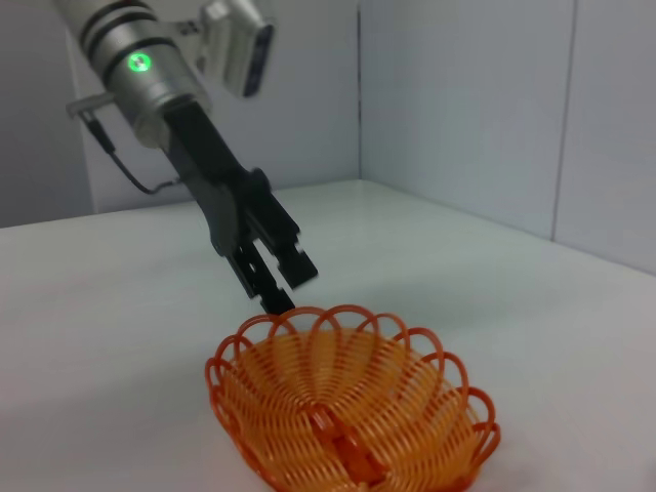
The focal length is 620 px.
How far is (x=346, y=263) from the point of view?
0.588 metres

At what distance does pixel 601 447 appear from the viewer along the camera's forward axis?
316mm

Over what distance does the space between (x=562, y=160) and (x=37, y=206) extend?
688 mm

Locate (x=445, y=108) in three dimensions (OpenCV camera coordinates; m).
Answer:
(0.133, -0.168, 0.750)

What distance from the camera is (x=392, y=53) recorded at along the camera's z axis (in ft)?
2.728

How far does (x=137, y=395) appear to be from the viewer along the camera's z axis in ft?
1.234

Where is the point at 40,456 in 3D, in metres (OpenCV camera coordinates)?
(-0.151, 0.108, 0.322)

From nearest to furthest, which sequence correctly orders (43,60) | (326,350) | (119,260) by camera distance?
(326,350), (119,260), (43,60)

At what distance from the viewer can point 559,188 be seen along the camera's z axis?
61.4 centimetres

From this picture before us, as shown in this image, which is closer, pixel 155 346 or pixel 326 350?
pixel 326 350

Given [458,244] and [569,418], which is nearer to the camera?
[569,418]

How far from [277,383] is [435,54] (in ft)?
1.714

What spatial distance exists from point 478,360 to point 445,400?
8.9 cm

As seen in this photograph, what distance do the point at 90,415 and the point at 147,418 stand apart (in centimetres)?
3.3

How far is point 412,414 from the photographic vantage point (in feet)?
1.079

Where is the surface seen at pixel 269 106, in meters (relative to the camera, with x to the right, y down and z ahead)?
(-0.092, -0.198, 0.871)

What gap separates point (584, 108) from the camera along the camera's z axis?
0.570 m

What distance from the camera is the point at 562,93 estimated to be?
0.591 meters

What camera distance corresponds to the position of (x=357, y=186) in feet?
3.022

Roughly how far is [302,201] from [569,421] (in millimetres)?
553

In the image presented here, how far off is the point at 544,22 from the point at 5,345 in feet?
1.769

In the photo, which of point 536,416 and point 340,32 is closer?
point 536,416

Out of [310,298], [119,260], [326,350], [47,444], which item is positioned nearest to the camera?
[47,444]
